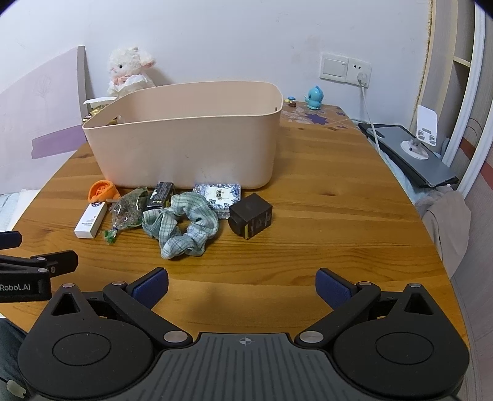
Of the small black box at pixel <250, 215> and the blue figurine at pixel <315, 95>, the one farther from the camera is the blue figurine.
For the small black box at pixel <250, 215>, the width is 2.0 inches.
